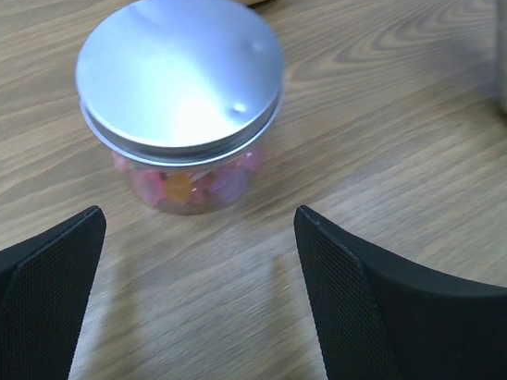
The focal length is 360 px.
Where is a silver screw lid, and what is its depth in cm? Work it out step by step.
Pixel: (181, 68)
Endpoints: (76, 78), (282, 78)
Size in pixels = 282 - 76 = 206 px
Physical size ≈ 7.9 cm
Depth = focal length * physical size / size in pixels = 360 * 7.9 / 206 = 13.8 cm
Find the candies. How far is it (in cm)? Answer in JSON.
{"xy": [183, 186], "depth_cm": 16.4}
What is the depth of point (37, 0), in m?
0.264
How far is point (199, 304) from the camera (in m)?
0.162
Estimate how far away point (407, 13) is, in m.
0.265
